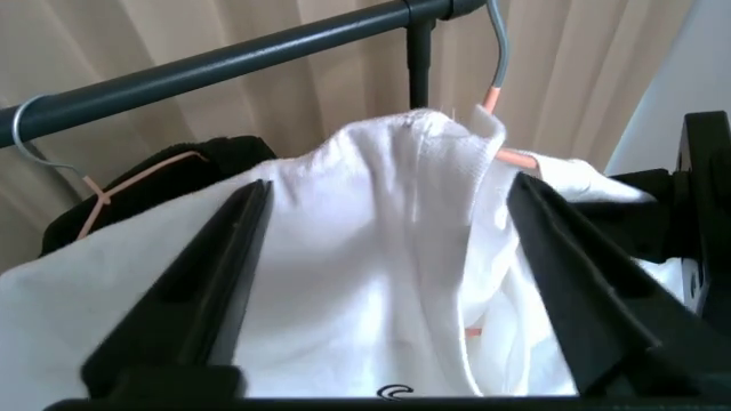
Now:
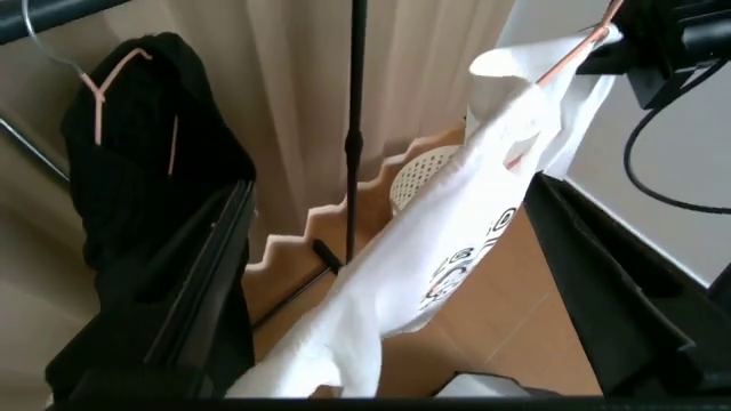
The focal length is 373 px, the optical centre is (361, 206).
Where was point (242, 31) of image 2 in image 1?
[318, 134]
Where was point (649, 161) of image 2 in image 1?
out of view
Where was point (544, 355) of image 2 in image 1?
out of view
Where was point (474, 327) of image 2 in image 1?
out of view
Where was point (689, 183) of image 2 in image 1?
out of view
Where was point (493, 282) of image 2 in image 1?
out of view
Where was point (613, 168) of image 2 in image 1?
out of view
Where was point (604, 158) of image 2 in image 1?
out of view
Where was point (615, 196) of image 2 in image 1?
out of view
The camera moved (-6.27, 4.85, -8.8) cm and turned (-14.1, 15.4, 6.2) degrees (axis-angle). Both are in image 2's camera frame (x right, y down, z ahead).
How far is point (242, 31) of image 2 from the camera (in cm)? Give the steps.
Match in image 1: (318, 134)
Lens distortion: small
With the camera's turn undone = (318, 134) rotated by (14.1, -15.4, -6.2) degrees = (187, 34)
Disparity in x = 187 - 242 = -55 px
Pixels from centre = 187 - 361 = -174 px
Depth = (focal length × move right - pixels from centre × move ahead) / disparity = (373 × (-6.27) - (-174) × (-8.8)) / (-55) = (-2338.71 - 1531.2) / (-55) = -3869.91 / (-55) = 70.4 cm
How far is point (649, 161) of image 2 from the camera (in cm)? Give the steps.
Match in image 1: out of view, so can't triangulate
Depth by eye ≈ 123.4 cm
